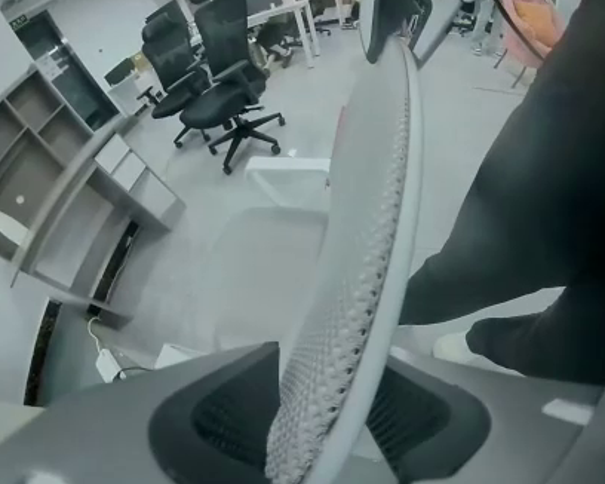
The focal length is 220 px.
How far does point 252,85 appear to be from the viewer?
4.014 feet

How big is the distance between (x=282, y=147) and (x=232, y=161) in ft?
1.35

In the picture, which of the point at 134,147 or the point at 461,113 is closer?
the point at 461,113

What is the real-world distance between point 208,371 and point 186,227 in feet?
5.08

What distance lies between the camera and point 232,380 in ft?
0.21

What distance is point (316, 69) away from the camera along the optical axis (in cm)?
225.8

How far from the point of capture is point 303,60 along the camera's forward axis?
253.5cm

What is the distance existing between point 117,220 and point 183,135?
1.23 m

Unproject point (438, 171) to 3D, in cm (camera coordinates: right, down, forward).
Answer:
(78.7, -41.3, 114.0)

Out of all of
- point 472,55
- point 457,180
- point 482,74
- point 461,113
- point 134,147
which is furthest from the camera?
point 134,147

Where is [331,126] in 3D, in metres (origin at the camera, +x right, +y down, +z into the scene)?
(0.210, -0.866, 1.558)

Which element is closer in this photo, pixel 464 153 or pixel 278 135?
pixel 464 153

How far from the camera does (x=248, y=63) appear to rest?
3.485ft

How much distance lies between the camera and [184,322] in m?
1.07

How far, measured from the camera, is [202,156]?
1.82 metres

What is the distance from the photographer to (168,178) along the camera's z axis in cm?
180.2

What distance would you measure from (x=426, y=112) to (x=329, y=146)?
2.710 feet

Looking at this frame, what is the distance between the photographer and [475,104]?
135.1 cm

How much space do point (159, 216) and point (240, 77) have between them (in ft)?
3.27

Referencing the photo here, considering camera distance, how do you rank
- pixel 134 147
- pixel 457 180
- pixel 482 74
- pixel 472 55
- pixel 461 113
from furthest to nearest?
1. pixel 134 147
2. pixel 472 55
3. pixel 482 74
4. pixel 461 113
5. pixel 457 180

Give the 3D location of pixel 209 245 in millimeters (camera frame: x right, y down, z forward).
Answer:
(-549, 22, 1280)

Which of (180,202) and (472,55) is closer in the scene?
(180,202)

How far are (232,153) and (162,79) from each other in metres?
1.31
